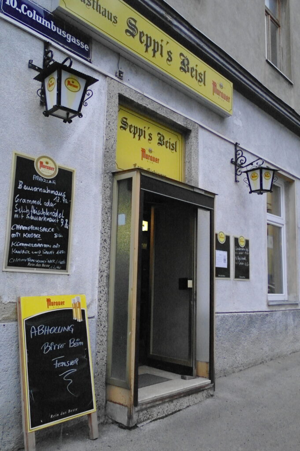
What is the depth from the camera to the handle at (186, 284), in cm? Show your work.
Edge pixels: (178, 284), (192, 284)
True size parallel to the image plane ≈ 18.5 cm
Apparent size = 192 − 178 = 14 px
Focal length ≈ 380 px
Distance = focal length × true size ÷ apparent size = 380 × 18.5 ÷ 14 = 502.1 cm
